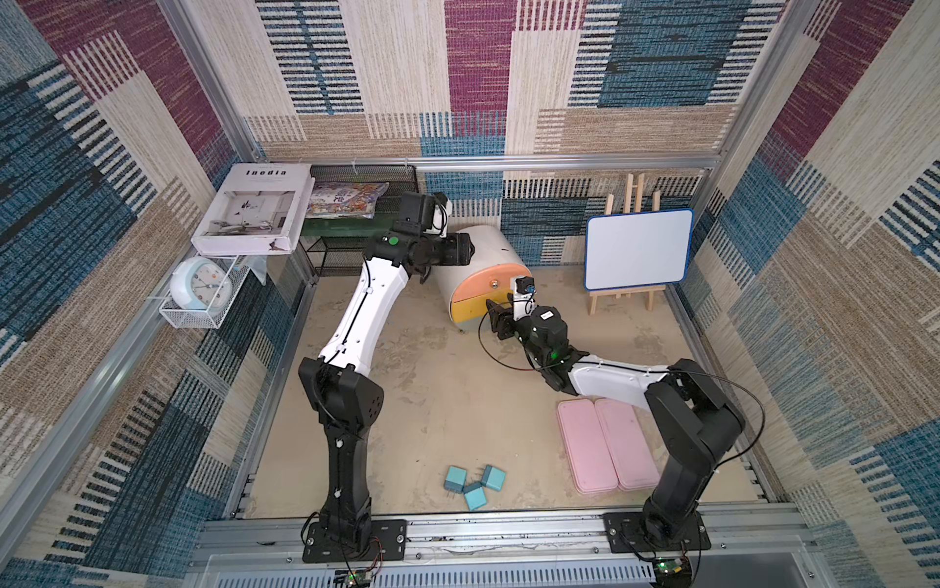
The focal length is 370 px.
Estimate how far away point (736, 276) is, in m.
0.944
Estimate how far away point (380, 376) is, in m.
0.995
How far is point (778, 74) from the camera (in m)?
0.795
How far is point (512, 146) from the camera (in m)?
0.946
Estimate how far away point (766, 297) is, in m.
0.847
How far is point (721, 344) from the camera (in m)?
1.006
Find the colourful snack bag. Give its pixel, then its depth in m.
(328, 199), 0.857 m
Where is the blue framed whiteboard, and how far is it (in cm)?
(647, 247), 102.4 cm
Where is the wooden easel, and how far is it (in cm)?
(639, 179), 97.1 cm
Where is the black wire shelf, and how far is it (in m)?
(322, 255), 1.168 m
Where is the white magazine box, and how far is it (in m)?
(265, 204), 0.775 m
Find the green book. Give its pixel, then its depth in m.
(394, 226), 0.649 m
